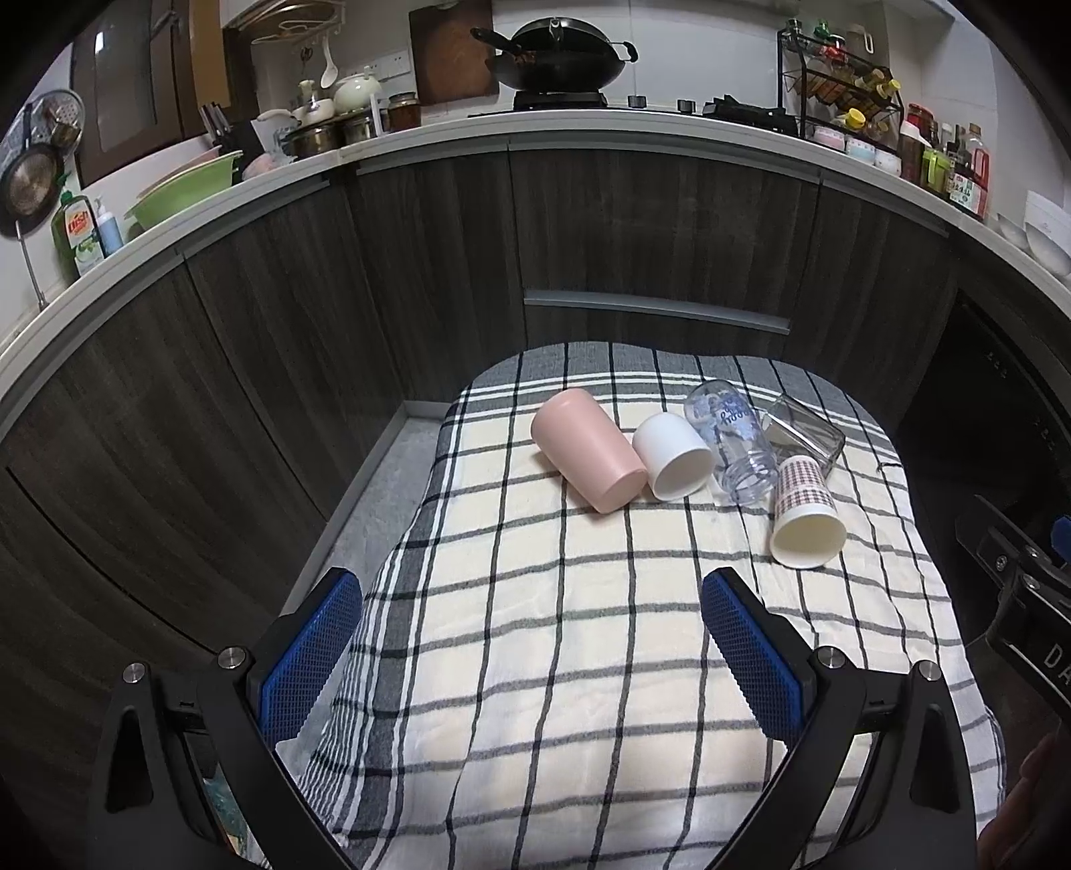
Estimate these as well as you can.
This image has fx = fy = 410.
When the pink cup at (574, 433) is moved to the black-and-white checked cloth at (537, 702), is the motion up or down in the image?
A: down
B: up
A
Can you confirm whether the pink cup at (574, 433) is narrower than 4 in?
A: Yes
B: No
A
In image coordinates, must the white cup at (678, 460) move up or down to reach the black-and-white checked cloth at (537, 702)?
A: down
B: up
A
